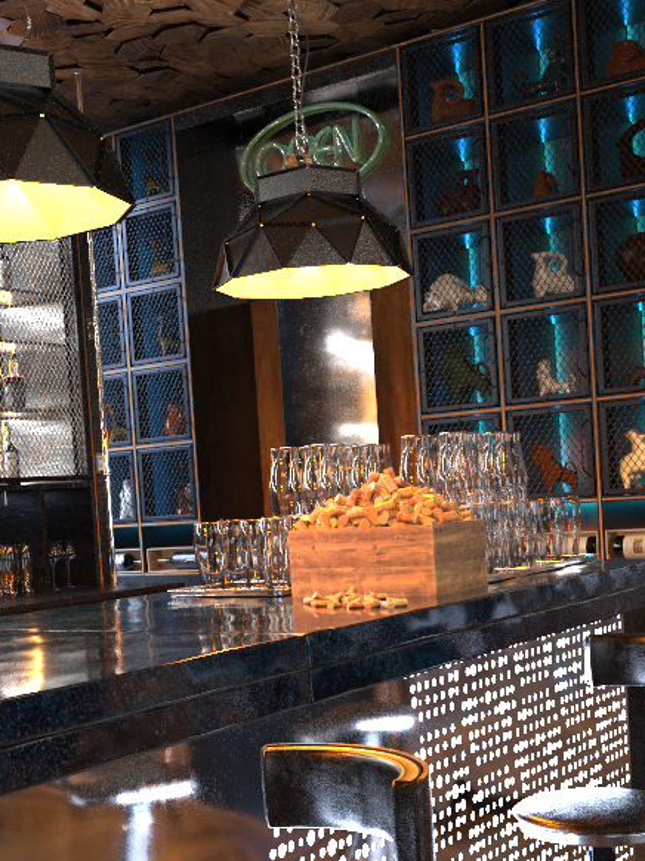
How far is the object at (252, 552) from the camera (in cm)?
383.2
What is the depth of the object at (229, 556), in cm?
395.2
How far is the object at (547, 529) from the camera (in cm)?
413.8
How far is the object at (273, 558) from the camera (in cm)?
371.8
